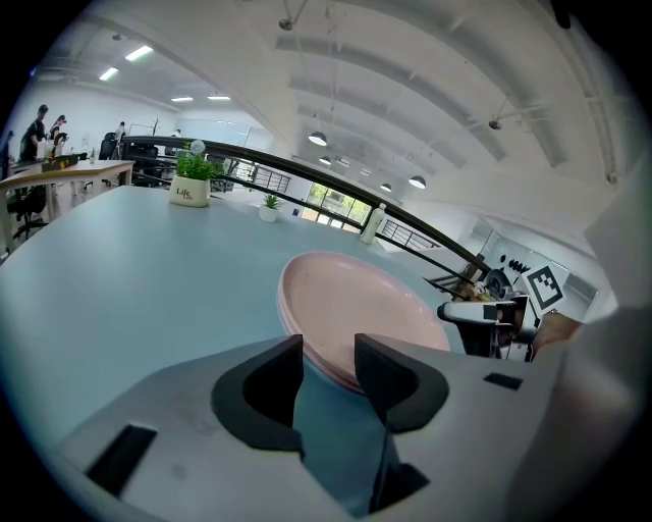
### How far is it from the spot at (253, 302) over to the plates at (357, 307)? Roughly is fine.
13 cm

### Need depth of the plates at (357, 307) from the camera. Roughly is fine.
19 cm

### How far does the spot at (379, 123) lie from the point of view of this shot? Roughly is fine.
348 cm

